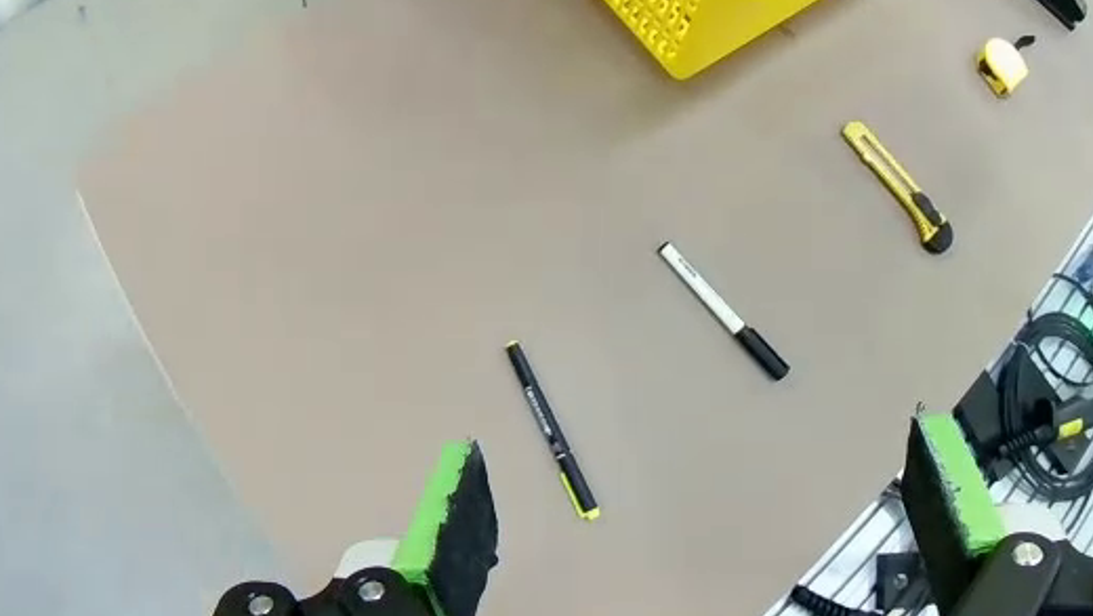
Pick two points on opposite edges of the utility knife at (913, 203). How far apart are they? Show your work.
Actual span ≈ 14.4 cm
Edges: (853, 122), (946, 249)
Span in the image = √((946 - 853)² + (249 - 122)²) = 157 px
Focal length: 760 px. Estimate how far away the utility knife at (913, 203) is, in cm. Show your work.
Distance from the camera = focal length · actual span / span in the image = 760 · 14.4 / 157 = 69.7 cm
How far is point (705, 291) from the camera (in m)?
0.577
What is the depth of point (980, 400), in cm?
76.9
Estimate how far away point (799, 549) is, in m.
0.522
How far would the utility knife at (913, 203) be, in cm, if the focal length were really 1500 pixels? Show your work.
Distance from the camera = focal length · actual span / span in the image = 1500 · 14.4 / 157 = 137.6 cm
